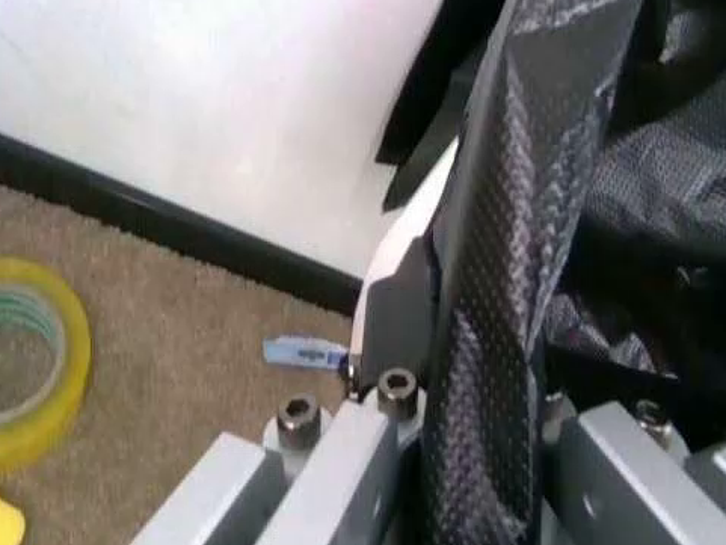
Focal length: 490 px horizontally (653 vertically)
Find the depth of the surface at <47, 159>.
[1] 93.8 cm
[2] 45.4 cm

[2]

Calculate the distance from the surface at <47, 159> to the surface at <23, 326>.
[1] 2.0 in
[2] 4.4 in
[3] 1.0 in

[2]

